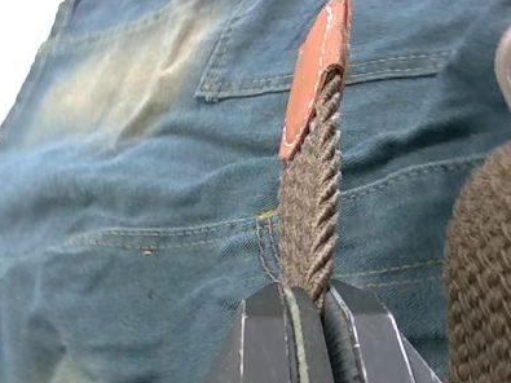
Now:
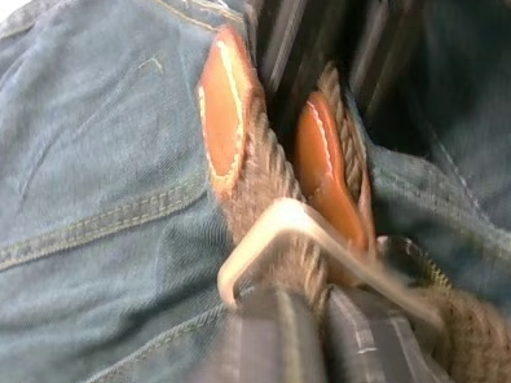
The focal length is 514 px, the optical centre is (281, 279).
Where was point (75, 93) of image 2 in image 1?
out of view
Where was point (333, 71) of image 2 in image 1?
out of view
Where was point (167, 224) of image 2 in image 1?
[445, 78]
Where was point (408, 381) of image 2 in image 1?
on the gripper
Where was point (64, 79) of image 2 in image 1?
out of view
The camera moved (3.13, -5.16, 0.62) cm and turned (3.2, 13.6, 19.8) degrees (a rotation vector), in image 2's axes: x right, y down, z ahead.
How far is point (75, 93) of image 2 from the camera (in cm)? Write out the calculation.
In image 1: out of view, so can't triangulate
Depth ~ 24.4 cm
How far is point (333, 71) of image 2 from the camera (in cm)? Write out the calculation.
In image 1: out of view, so can't triangulate
Depth ~ 11.3 cm
